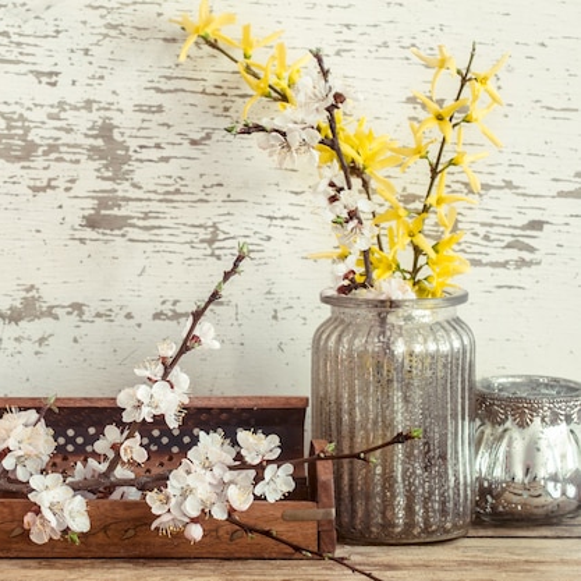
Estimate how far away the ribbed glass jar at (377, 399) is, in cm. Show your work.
Edges: (393, 300), (391, 544)
Real size: about 14.2 cm
Size in pixels = sqrt((393 - 391)^2 + (544 - 300)^2) = 244 px
Focal length: about 2200 px
Depth = focal length * real size / size in pixels = 2200 * 14.2 / 244 = 128.0 cm
